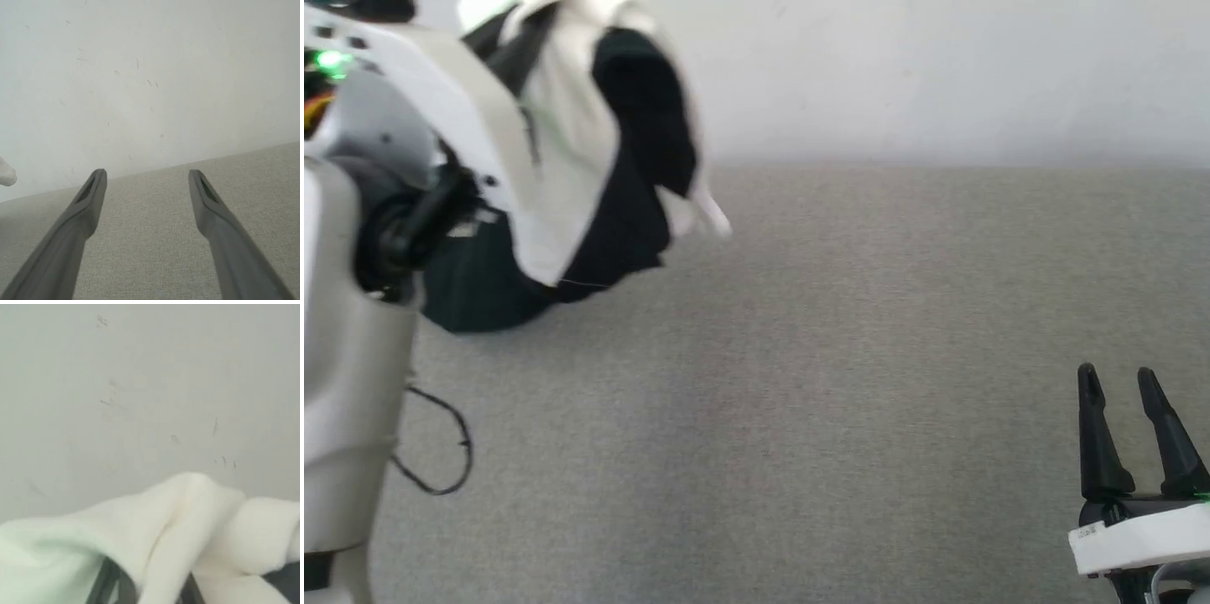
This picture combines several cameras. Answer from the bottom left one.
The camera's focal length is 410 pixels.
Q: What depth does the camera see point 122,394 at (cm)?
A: 51 centimeters
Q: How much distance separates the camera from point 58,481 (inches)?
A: 21 inches
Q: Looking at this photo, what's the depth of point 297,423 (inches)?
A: 23 inches
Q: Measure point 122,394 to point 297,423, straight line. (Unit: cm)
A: 26 centimeters
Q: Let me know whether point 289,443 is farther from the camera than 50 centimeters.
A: Yes
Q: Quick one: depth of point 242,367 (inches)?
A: 21 inches
